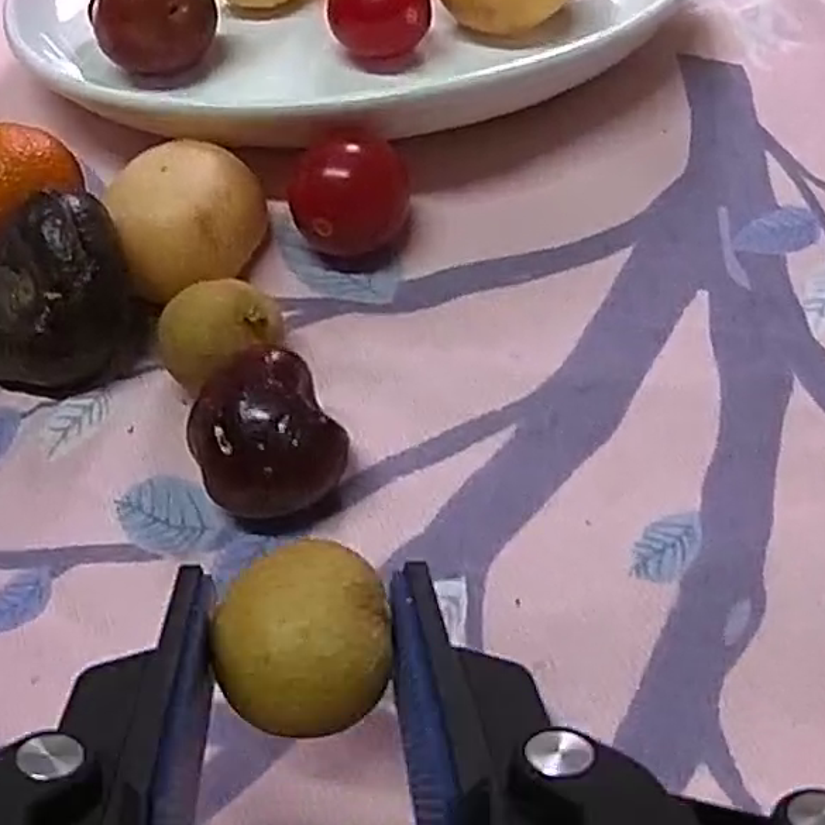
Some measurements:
The camera is separated from the dark round fruit seen at (x=158, y=7) by 254 mm.
The scene depth at the pale yellow fruit seen at (x=299, y=632) is 105 mm.
The physical width of the dark red fruit seen at (x=267, y=447) comes out to 26 mm.
